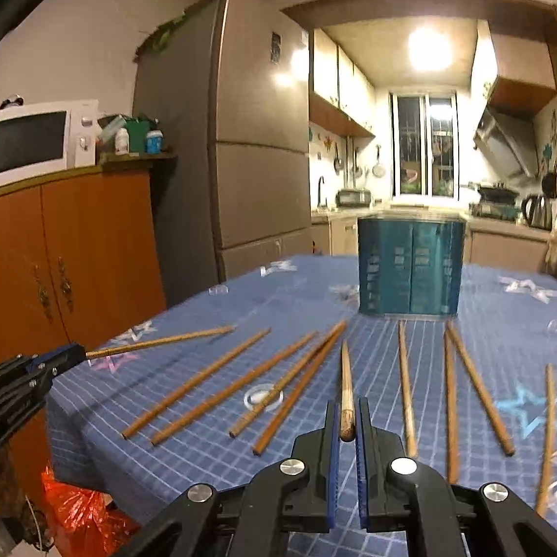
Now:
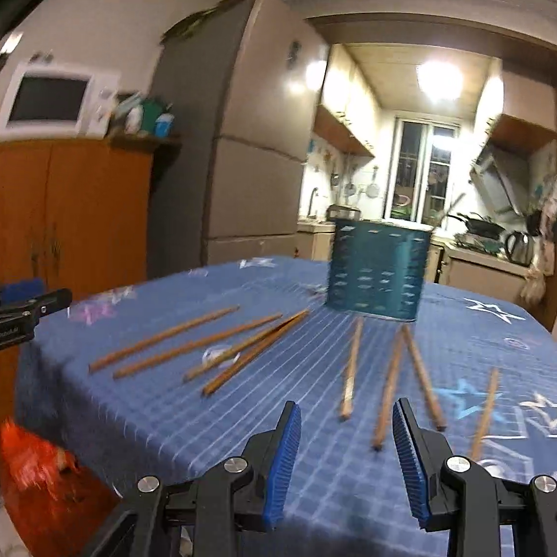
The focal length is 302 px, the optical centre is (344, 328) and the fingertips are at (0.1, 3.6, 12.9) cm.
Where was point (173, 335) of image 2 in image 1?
[206, 378]
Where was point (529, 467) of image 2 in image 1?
out of view
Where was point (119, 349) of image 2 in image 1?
[151, 405]
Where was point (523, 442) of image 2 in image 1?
out of view
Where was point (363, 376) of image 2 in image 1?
[421, 400]
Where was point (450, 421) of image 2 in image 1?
[518, 442]
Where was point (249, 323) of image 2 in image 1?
[285, 349]
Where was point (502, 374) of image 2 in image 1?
[556, 370]
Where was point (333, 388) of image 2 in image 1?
[393, 421]
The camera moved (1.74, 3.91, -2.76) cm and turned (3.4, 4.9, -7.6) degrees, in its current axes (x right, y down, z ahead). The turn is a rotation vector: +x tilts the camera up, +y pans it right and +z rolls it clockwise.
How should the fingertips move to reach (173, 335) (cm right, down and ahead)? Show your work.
In image 1: (206, 378)
Lens distortion: noticeable, but triangulation still works here
Without the rotation = (206, 378) rotated by (-3.4, -4.9, 7.6) degrees = (165, 378)
Disparity in y = 378 - 335 = 43 px
Pixels from centre = 378 - 328 = 50 px
Depth = (focal length * move down - pixels from centre * move ahead) / disparity = (302 * 3.91 - 50 * (-2.76)) / 43 = (1180.82 - (-138)) / 43 = 1318.82 / 43 = 30.7 cm
Right of the camera ≈ -19.7 cm
Down from the camera ≈ 0.8 cm
From the fingertips = (right, down, depth) - fingertips = (-19.7, 0.8, 30.7) - (0.1, 3.6, 12.9) = (-19.8, -2.8, 17.8) cm
Between the fingers? no
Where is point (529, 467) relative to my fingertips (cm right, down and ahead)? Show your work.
In image 1: out of view, so can't triangulate
Depth by eye ≈ 16.9 cm
Right of the camera ≈ 13.2 cm
Down from the camera ≈ 9.9 cm
From the fingertips = (right, down, depth) - fingertips = (13.2, 9.9, 16.9) - (0.1, 3.6, 12.9) = (13.1, 6.3, 4.0) cm
Between the fingers? no
